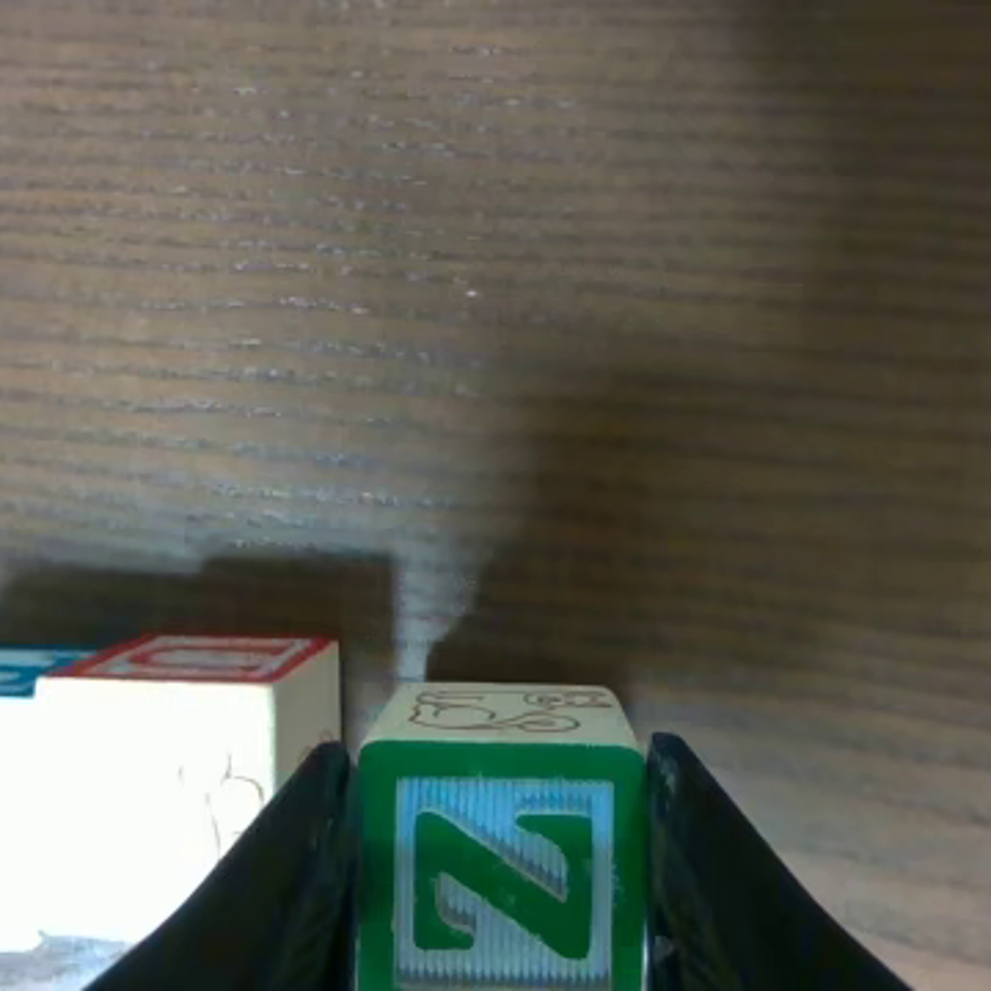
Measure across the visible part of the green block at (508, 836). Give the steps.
Actual size ≈ 2.6 cm
Opposite edges: (364, 836), (645, 836)
Size in the image = 645 - 364 = 281 px
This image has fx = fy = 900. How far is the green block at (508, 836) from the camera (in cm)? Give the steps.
Depth = focal length × actual size / size in the image = 900 × 2.6 / 281 = 8.3 cm
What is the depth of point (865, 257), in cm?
12.4
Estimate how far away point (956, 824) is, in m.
0.124
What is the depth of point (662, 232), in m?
0.126
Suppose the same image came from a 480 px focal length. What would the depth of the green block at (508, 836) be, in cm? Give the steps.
Depth = focal length × actual size / size in the image = 480 × 2.6 / 281 = 4.4 cm
